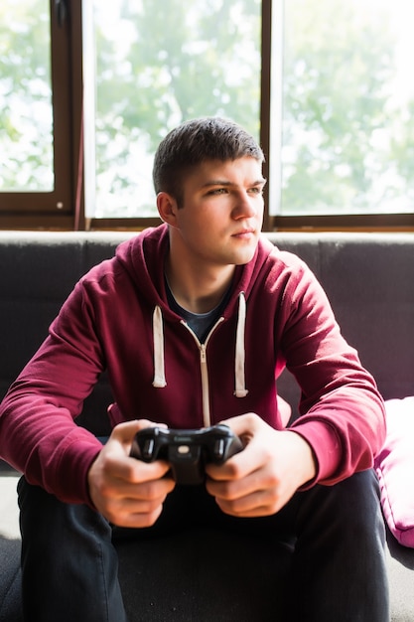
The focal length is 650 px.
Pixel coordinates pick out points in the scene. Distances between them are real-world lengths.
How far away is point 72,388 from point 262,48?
4.77 ft

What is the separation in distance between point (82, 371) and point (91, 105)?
1.43m

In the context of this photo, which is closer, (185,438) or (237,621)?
(185,438)

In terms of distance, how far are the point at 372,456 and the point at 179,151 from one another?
26.3 inches

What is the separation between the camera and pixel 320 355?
1123mm

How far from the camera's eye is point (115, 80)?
2330 mm

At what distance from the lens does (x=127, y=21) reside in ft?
7.60

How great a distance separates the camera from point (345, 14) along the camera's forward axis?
7.04 ft

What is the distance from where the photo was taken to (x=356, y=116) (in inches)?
85.1

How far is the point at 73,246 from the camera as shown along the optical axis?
1.64 m

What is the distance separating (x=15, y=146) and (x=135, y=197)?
1.62 feet

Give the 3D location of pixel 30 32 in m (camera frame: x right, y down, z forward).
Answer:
(-0.63, -1.00, 2.32)

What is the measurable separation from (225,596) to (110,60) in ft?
6.29

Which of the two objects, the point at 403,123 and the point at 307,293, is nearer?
the point at 307,293

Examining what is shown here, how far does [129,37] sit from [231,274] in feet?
4.56

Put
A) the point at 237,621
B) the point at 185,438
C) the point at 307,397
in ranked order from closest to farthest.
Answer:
the point at 185,438 → the point at 237,621 → the point at 307,397

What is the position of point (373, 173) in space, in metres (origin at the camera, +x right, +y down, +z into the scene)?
(0.56, -0.46, 2.17)

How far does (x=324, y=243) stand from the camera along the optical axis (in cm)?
162

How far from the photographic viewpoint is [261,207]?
1.24 metres

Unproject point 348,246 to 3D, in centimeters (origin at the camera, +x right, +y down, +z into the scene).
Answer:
(35, -16, 161)

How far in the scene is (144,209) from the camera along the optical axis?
2363mm

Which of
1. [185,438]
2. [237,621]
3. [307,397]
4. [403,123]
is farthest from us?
[403,123]

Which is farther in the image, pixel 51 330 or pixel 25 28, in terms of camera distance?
pixel 25 28
